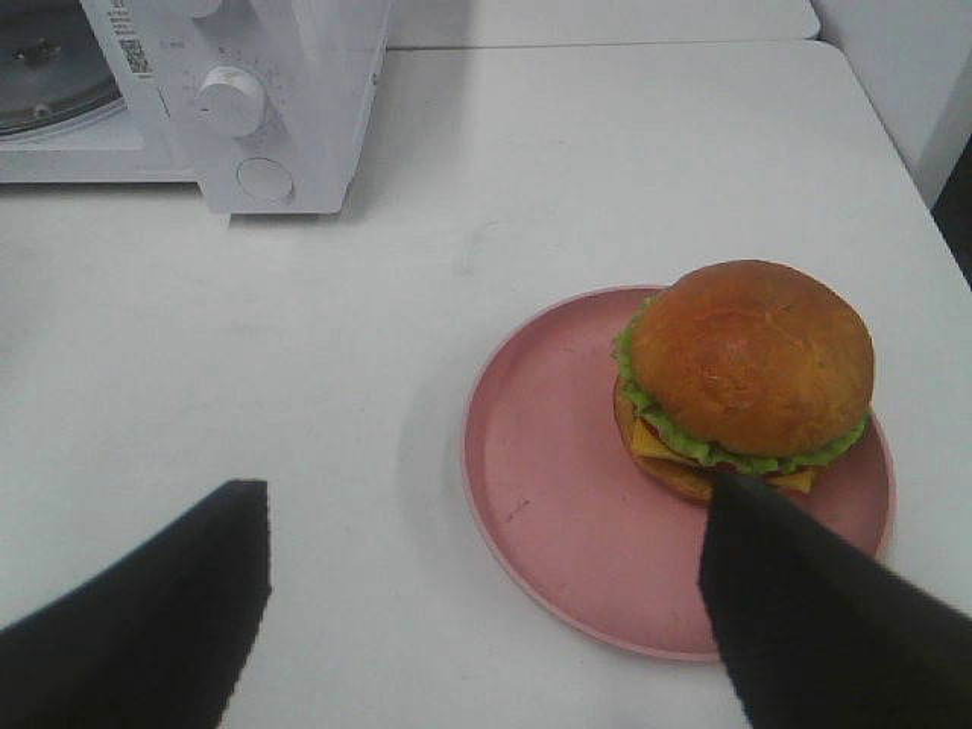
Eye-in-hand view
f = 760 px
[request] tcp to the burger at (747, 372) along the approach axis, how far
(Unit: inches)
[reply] 7.6 inches
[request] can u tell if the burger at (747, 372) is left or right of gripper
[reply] right
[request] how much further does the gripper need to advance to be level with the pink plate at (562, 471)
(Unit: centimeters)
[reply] 24.1 centimeters
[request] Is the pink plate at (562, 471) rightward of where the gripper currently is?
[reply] yes
